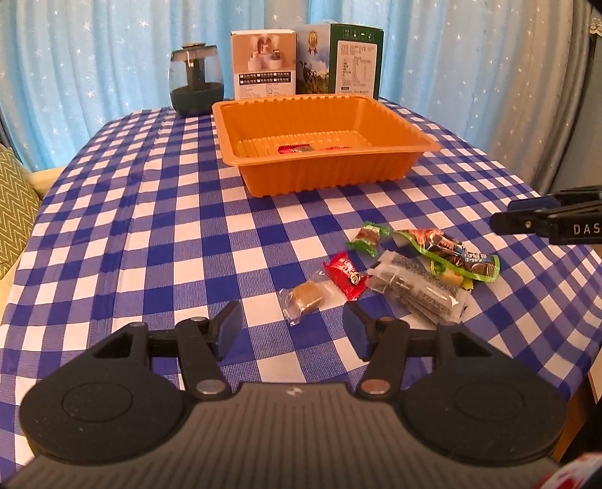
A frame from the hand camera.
The distance of the spot at 331,361 from the red candy @ 345,275 is about seven centimetres.
Comparing how far the red candy @ 345,275 and the green-wrapped candy @ 368,237 are from the camera, the farther is the green-wrapped candy.
The direct distance between the white box @ 263,64 and the green-edged cookie packet @ 448,252 works out to fifty-one centimetres.
In this image, the depth of the brown caramel @ 304,299 is roughly twenty-one centimetres.
From the camera's viewpoint, the farther of the green carton @ 346,58 and the orange tray @ 331,175 is the green carton.
Seen from the camera, the green-edged cookie packet @ 448,252 lies at a depth of twenty-three centimetres.
A straight line from the brown caramel @ 304,299 to the green carton @ 346,58 would be forty-eight centimetres long.
The white box @ 263,64 has a depth from the camera of fifty-one centimetres.
